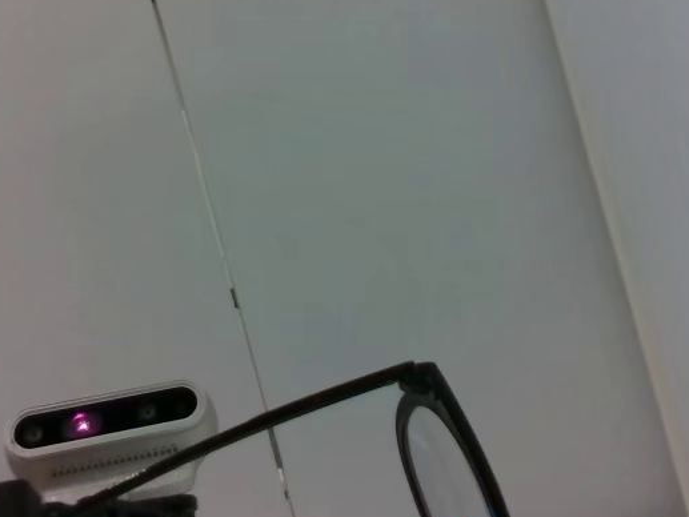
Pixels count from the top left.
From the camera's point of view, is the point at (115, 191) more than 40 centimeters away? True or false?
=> true
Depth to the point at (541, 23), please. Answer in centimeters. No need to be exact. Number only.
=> 80
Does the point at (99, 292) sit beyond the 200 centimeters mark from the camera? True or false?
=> false
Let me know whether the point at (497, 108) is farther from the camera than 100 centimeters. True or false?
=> false
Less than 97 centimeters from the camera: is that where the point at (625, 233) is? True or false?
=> true
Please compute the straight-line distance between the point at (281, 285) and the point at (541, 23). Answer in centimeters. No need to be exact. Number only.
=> 37
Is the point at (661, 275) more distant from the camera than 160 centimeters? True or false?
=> false
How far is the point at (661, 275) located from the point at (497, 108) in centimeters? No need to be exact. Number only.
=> 22
